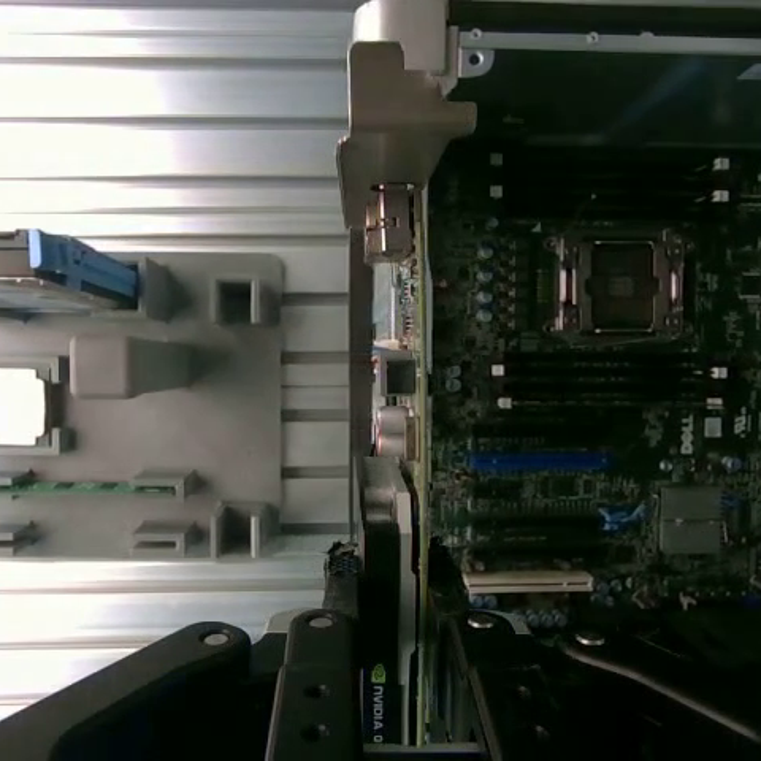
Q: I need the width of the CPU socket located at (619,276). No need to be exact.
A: 8 centimeters
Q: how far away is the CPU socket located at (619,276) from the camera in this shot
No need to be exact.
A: 41 centimeters
